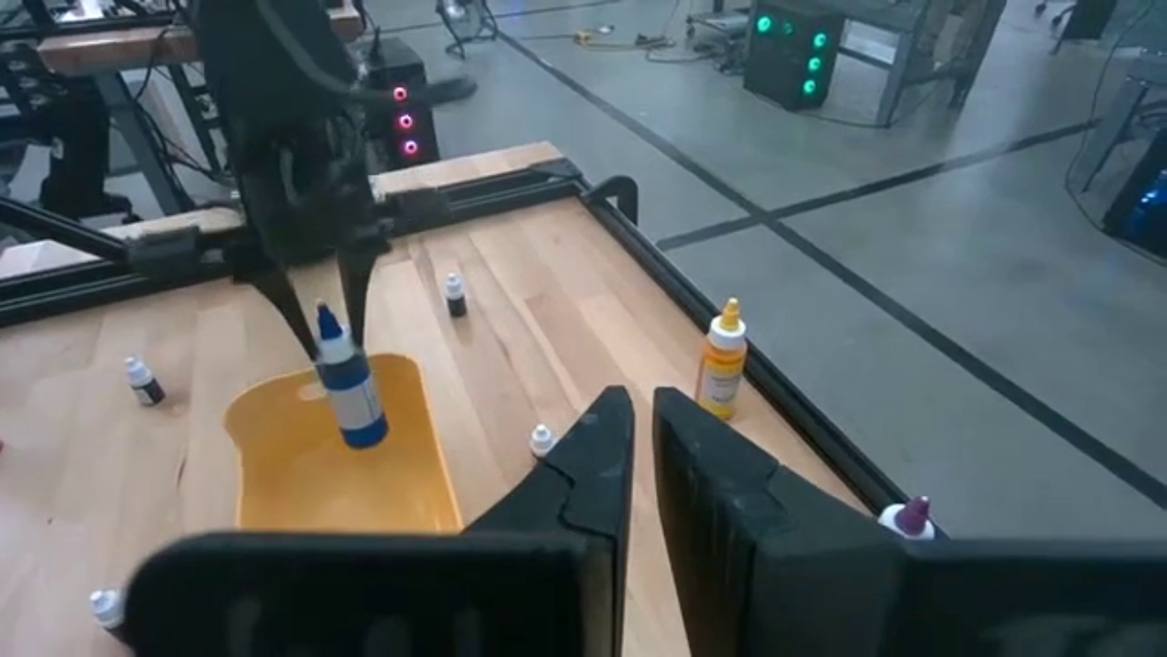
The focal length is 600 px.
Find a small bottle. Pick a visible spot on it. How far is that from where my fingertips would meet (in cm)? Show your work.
Where the fingertips would meet: at (637, 429), depth ≈ 10.9 cm
Small bottle: at (143, 384), depth ≈ 52.6 cm
Forward = object depth - fingertip depth = 52.6 - 10.9 = 41.7 cm
Right of the fingertips ≈ -40.1 cm
Down from the fingertips ≈ 3.2 cm
Straight-line distance = √(forward² + right² + down²) = √(41.7² + (-40.1)² + 3.2²) = 57.9 cm
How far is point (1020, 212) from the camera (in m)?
2.391
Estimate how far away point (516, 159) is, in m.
0.912
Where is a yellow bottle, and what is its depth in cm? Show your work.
Location: (722, 356)
Edges: (702, 352), (745, 362)
Span in pixels = √((745 - 702)² + (362 - 352)²) = 44 px
Actual span ≈ 3.5 cm
Distance = focal length × actual span / span in pixels = 600 × 3.5 / 44 = 47.7 cm
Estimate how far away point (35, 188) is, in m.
1.965
